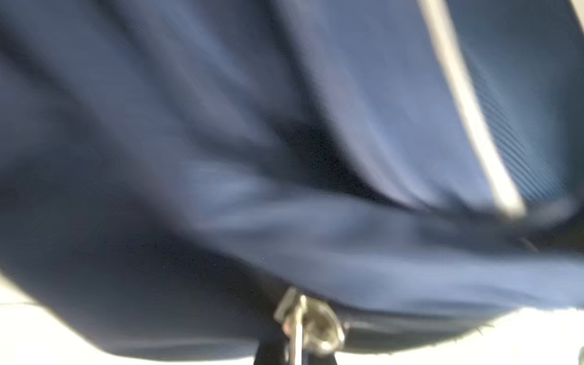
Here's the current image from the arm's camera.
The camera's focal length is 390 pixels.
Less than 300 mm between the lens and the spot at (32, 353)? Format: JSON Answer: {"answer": true}
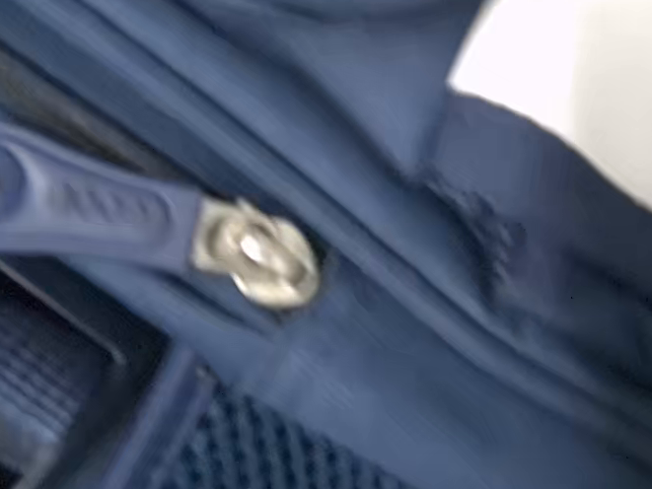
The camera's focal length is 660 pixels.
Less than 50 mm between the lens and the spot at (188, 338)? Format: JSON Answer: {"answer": false}
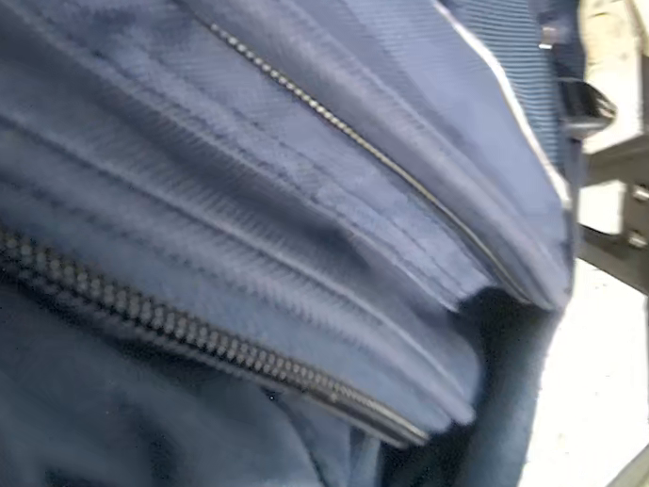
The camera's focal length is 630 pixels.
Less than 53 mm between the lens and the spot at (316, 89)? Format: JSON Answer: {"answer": false}
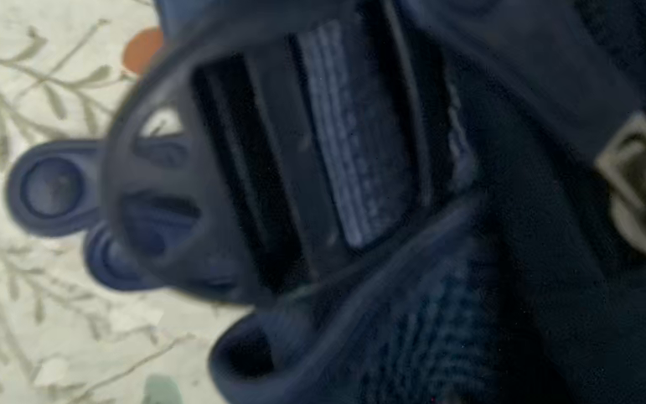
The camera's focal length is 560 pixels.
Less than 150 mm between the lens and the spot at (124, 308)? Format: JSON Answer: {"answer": true}
